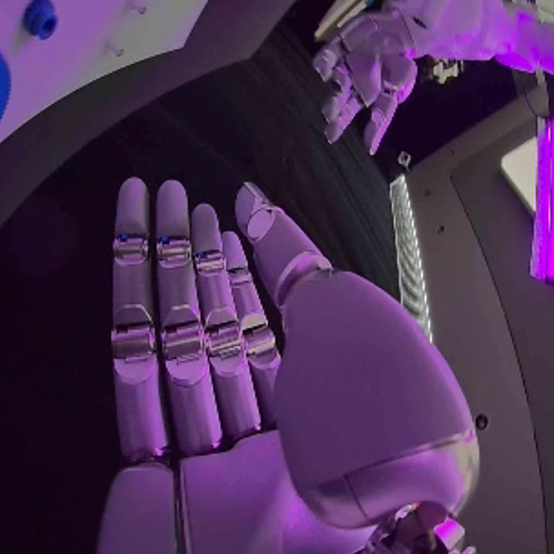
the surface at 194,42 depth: 0.3 m
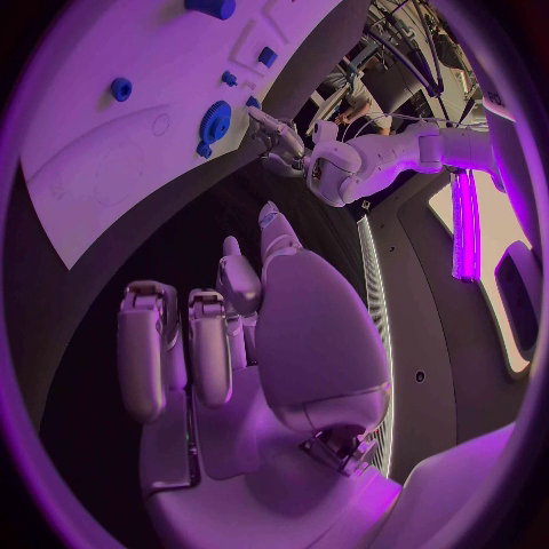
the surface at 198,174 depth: 0.3 m
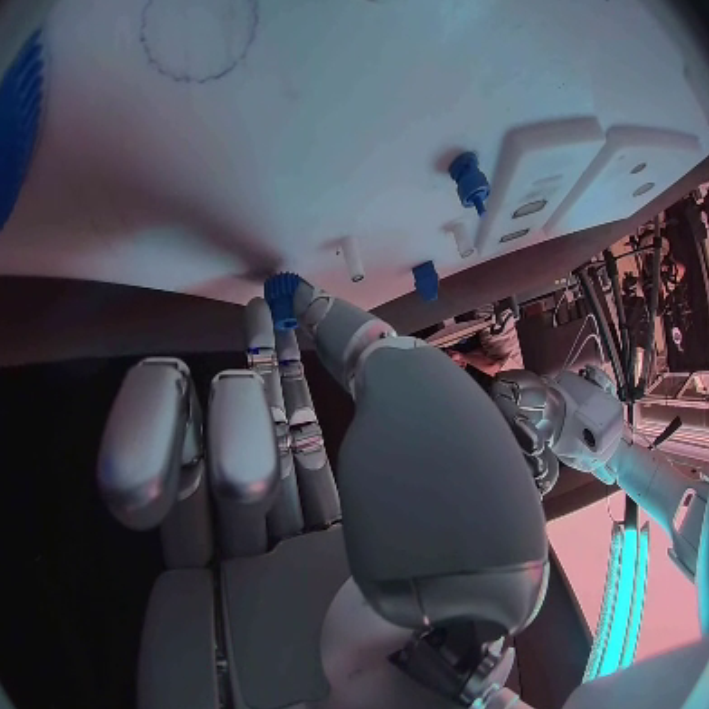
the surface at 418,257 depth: 0.2 m
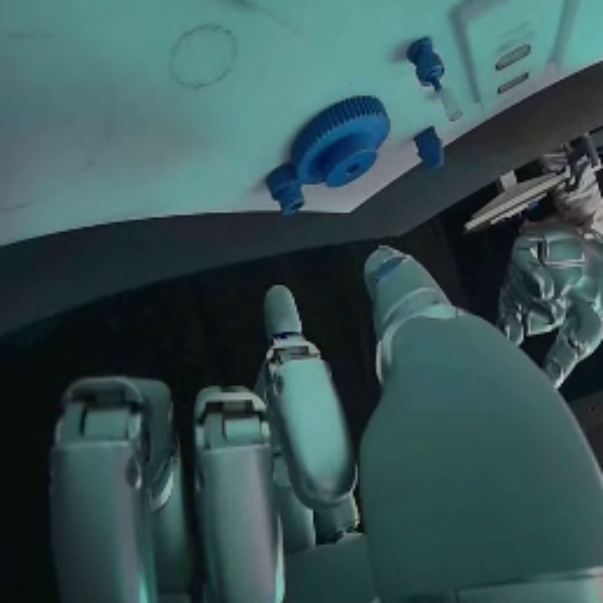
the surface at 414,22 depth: 0.1 m
